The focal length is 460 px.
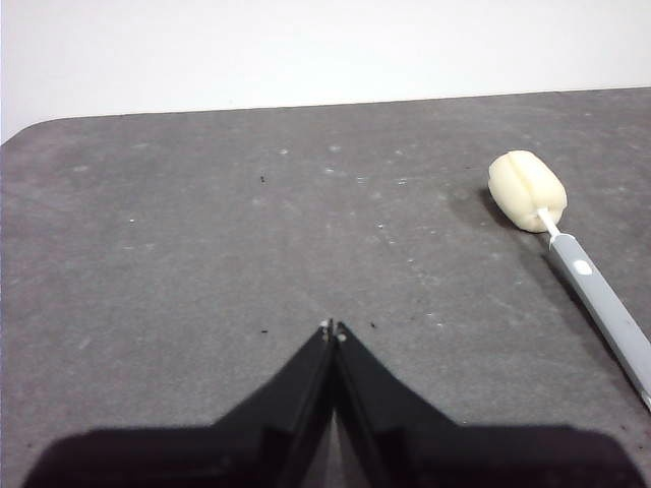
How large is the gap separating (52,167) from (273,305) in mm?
384

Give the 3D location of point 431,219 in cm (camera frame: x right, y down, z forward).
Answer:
(9.2, -2.4, 43.0)

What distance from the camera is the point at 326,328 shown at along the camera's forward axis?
125 mm

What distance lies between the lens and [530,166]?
40.1 cm

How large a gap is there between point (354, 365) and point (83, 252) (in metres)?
0.36

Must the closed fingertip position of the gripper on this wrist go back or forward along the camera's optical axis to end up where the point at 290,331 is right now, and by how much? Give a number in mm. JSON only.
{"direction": "forward", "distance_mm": 172}

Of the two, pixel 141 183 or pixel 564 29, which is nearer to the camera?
pixel 141 183

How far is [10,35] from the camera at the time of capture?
638 mm

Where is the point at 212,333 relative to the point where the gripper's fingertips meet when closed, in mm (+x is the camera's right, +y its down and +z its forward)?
(-80, 32, 171)

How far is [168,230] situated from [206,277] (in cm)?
8.9

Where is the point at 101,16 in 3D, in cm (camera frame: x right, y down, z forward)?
(-32.2, -31.7, 64.3)

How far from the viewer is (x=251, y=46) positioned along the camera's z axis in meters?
0.69

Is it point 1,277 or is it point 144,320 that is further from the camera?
point 1,277

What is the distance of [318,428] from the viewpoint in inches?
4.02

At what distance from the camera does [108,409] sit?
10.04 inches

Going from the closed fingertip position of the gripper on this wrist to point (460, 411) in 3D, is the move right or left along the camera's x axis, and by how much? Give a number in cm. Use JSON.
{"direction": "right", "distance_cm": 6.9}

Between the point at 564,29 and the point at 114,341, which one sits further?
the point at 564,29

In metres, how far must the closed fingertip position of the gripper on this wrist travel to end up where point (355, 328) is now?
0.18

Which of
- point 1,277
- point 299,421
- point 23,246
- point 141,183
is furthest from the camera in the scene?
point 141,183

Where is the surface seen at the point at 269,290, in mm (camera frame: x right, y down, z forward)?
(-48, 34, 343)

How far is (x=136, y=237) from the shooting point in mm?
409

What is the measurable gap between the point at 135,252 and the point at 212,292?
94mm

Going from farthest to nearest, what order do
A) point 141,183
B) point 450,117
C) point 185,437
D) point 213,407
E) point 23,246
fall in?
point 450,117 → point 141,183 → point 23,246 → point 213,407 → point 185,437

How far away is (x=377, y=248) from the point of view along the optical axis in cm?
38.9

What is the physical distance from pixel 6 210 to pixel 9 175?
0.10 metres

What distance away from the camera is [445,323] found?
1.015 feet

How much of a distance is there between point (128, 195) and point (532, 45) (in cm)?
64.7
